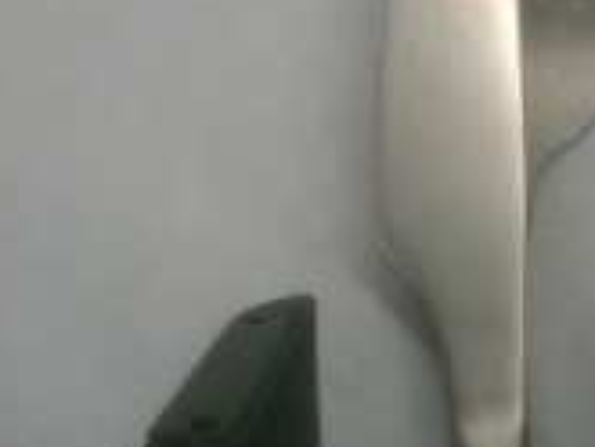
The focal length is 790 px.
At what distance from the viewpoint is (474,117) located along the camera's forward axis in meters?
0.112

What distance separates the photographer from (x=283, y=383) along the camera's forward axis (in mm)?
83

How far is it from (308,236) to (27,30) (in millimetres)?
59

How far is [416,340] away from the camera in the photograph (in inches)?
4.85

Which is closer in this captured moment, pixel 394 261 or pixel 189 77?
pixel 394 261

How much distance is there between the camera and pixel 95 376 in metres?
0.133

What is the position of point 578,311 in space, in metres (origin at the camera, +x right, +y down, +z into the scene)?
(0.044, 0.014, 0.118)

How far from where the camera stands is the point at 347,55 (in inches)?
5.22

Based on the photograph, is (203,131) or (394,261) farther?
(203,131)

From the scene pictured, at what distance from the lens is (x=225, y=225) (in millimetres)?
132

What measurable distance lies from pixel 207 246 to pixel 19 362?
36 mm

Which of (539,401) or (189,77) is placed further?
(189,77)

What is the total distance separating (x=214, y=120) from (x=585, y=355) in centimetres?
7.1

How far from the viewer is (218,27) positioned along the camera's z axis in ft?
0.452

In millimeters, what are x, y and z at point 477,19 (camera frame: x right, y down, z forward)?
(26, -29, 113)

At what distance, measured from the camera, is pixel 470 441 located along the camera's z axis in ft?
0.363

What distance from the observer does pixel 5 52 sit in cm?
14.4

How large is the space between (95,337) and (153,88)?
42 millimetres

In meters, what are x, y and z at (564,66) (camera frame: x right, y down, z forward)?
(0.043, -0.025, 0.124)

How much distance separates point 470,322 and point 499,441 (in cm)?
1.8

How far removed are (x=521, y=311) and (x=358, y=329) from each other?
27 millimetres
